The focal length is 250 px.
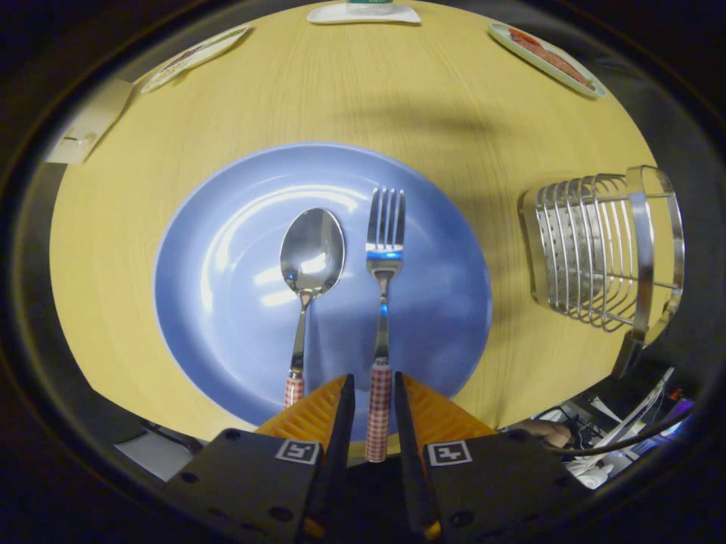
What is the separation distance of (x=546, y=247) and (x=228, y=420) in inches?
11.35

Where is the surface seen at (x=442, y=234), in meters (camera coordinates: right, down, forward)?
(0.040, -0.022, 0.122)

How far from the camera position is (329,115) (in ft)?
0.421

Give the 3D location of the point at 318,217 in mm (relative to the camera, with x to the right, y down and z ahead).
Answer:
(-25, -34, 130)

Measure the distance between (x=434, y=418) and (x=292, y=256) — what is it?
11.7 centimetres

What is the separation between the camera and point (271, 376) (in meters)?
0.141

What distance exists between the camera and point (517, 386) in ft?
0.501

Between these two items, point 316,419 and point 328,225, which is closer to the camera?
point 316,419

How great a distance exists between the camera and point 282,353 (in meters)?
0.141

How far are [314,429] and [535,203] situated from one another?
0.179 meters

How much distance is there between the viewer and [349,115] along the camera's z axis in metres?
0.129

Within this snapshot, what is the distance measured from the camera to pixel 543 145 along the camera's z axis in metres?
0.135

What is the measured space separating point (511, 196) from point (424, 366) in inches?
5.52

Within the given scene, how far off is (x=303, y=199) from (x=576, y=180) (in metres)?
0.150

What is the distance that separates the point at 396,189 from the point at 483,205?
0.202 ft

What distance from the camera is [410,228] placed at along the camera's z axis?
129mm

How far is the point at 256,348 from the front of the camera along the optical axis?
14.0 centimetres

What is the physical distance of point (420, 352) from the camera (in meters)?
0.137

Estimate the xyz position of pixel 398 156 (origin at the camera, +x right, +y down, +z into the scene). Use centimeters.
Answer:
(2.0, -8.1, 13.4)

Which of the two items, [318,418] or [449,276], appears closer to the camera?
[318,418]
